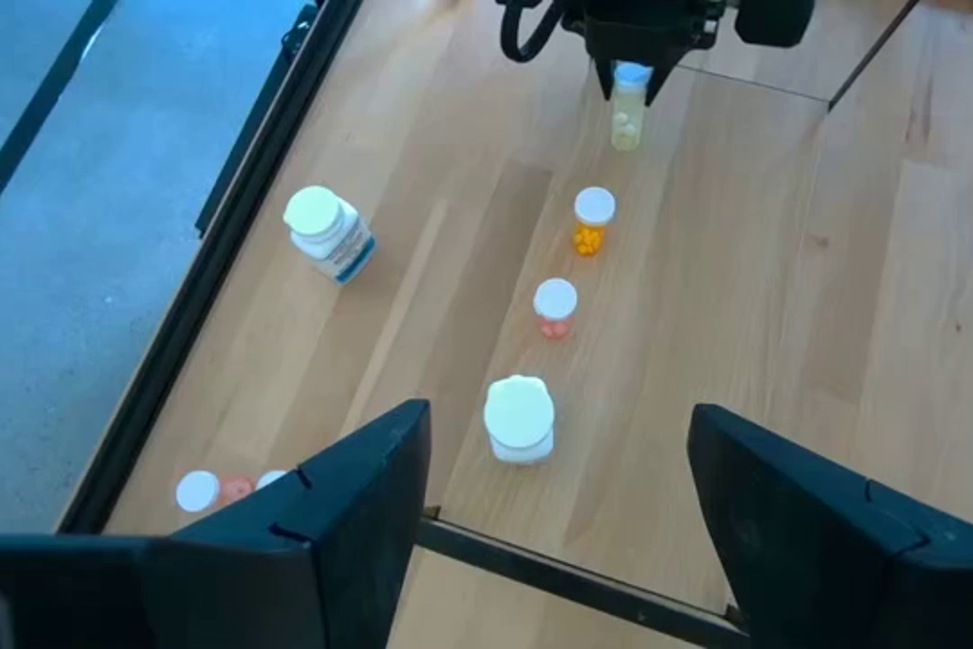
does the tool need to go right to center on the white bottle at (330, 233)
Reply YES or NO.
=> NO
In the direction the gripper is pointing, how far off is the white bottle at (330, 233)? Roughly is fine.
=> Moving straight along its axis, the tool tip reaches the level of the white bottle at (330, 233) after 33 centimeters.
